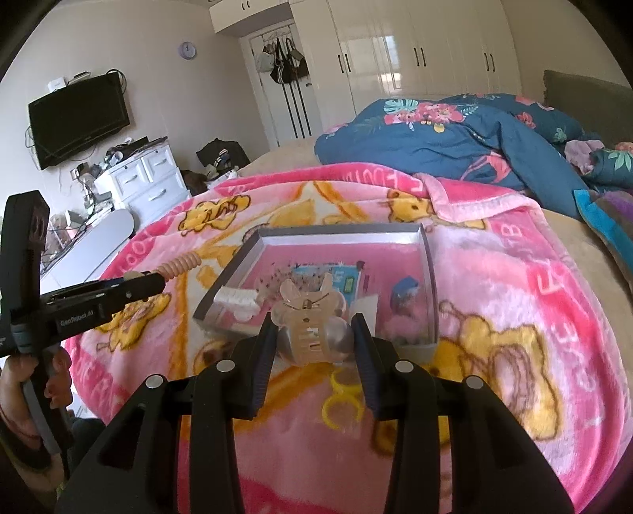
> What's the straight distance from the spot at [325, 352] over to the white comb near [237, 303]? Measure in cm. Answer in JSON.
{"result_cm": 22.5}
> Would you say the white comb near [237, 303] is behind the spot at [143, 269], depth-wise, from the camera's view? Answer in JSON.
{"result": false}
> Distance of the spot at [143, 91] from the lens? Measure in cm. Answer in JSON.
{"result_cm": 123.5}
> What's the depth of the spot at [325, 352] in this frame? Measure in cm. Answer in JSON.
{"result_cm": 10.8}
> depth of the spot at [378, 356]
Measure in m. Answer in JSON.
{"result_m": 0.080}
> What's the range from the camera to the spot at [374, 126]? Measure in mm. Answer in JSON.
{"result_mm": 580}
